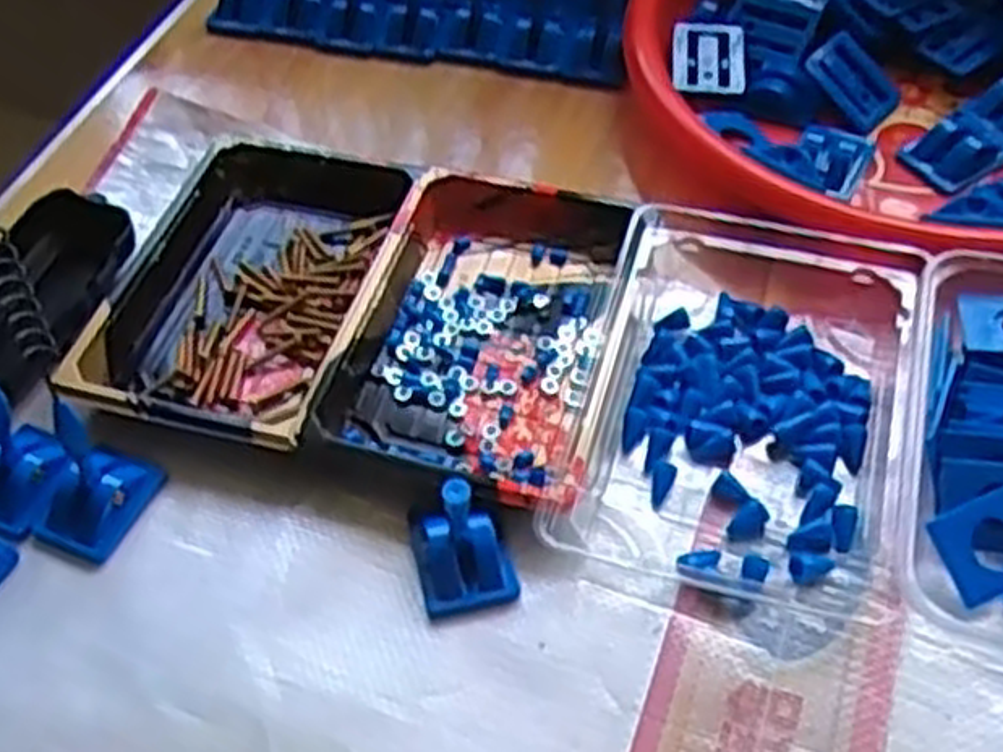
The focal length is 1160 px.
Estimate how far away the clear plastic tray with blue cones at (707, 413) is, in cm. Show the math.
Opposite edges: (776, 226), (707, 592)
Actual size ≈ 14.2 cm
Size in pixels = √((776 - 707)² + (592 - 226)²) = 372 px
Depth = focal length · actual size / size in pixels = 1160 · 14.2 / 372 = 44.3 cm
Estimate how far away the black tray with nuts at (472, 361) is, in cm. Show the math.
Opposite edges: (570, 191), (504, 503)
Actual size ≈ 13.0 cm
Size in pixels = √((570 - 504)² + (503 - 191)²) = 319 px
Depth = focal length · actual size / size in pixels = 1160 · 13.0 / 319 = 47.3 cm
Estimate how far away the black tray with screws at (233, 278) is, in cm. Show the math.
Opposite edges: (306, 150), (169, 427)
Actual size ≈ 13.7 cm
Size in pixels = √((306 - 169)² + (427 - 150)²) = 309 px
Depth = focal length · actual size / size in pixels = 1160 · 13.7 / 309 = 51.4 cm
